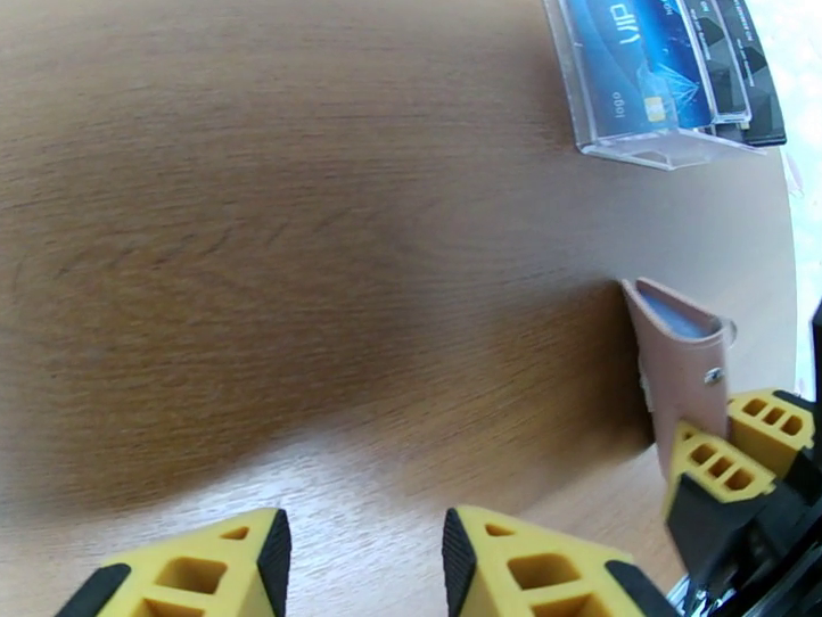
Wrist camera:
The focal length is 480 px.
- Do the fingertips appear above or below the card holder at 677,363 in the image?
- Below
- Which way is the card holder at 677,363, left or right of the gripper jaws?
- Right
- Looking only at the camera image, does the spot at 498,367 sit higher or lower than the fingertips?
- Higher
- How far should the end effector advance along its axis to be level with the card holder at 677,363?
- 67 millimetres
